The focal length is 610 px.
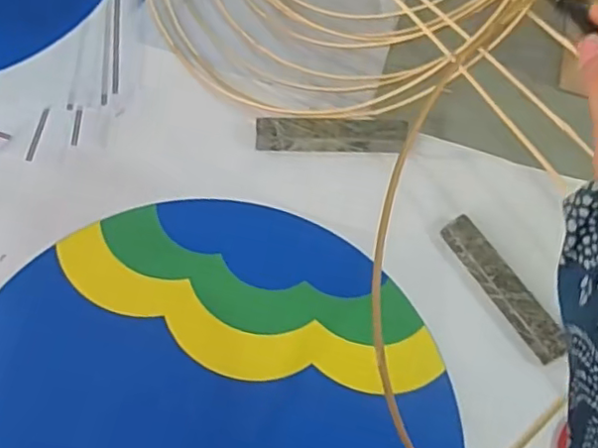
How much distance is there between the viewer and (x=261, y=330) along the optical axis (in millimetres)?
634

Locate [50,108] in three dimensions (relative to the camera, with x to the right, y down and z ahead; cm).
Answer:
(-28.8, -13.4, 71.2)

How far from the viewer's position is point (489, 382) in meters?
0.638

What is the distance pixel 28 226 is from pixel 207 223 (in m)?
0.186

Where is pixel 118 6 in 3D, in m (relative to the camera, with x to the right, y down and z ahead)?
(-0.229, -0.276, 0.778)

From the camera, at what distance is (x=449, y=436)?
1.986 feet

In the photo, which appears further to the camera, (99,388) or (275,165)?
(275,165)

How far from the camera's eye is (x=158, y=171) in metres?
0.691

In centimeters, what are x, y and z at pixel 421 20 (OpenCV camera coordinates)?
(13.9, -23.0, 68.6)

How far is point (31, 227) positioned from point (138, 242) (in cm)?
11.1

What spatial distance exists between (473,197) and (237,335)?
0.310m

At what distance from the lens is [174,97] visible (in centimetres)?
73.5

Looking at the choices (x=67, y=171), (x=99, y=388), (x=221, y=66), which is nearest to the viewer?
(x=99, y=388)

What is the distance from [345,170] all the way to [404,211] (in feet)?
0.273

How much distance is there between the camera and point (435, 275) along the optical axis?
67.9 cm

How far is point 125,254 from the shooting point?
25.28 inches

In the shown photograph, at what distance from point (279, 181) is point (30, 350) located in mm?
316

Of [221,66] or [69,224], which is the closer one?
[69,224]

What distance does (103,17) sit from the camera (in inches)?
30.20

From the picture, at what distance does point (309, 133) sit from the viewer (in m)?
0.704

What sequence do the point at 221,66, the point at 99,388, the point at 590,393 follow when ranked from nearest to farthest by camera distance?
the point at 590,393
the point at 99,388
the point at 221,66

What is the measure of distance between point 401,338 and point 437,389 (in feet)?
0.204

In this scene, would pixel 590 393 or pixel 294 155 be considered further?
pixel 294 155
